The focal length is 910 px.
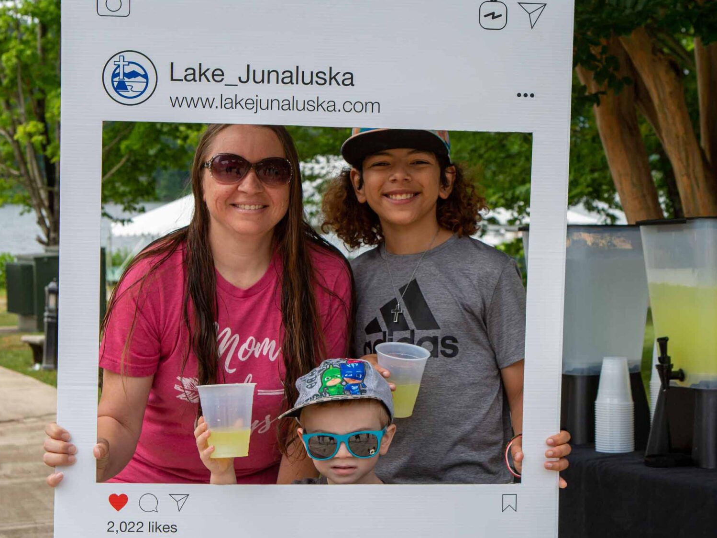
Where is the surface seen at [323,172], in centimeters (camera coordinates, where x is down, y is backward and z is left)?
(-61, -578, 22)

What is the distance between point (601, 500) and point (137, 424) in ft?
5.71

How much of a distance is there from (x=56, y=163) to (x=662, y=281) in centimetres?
1291

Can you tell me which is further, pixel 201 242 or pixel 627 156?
pixel 627 156

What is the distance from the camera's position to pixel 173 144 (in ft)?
23.6

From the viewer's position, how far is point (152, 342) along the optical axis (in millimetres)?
2189

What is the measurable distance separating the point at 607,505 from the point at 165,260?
1.84 metres

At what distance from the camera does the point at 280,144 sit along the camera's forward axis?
221 centimetres

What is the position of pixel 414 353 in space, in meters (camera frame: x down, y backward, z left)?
(0.21, -2.28, -0.14)

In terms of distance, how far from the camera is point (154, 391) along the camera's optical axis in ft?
7.32

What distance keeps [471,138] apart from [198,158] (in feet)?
14.5

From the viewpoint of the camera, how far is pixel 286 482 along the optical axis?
2244 millimetres

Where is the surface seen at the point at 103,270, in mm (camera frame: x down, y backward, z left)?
(5, -2525, 697)

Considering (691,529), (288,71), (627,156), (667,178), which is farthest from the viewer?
(667,178)

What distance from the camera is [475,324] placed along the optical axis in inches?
91.5

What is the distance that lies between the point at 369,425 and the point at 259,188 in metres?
0.64

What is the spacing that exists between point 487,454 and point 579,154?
5805 mm

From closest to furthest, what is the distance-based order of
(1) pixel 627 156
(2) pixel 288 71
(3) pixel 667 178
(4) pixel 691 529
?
(2) pixel 288 71 → (4) pixel 691 529 → (1) pixel 627 156 → (3) pixel 667 178

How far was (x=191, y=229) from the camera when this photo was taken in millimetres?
2288

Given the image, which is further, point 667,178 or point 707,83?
point 667,178

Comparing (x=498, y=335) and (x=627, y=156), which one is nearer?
(x=498, y=335)

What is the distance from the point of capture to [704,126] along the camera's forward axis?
17.7ft

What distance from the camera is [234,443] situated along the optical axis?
2132 mm
